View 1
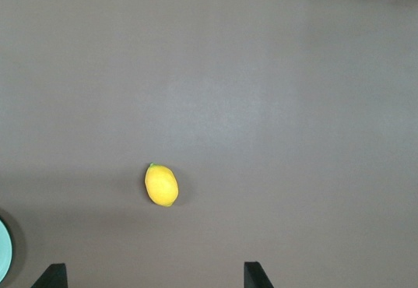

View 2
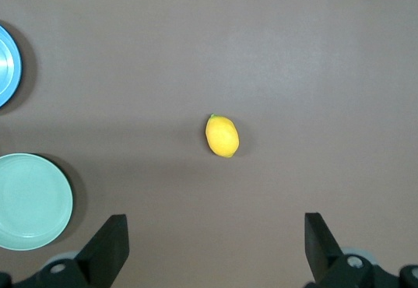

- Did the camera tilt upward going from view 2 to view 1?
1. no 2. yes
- 2
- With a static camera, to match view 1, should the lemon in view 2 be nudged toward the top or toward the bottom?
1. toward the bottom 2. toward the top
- 1
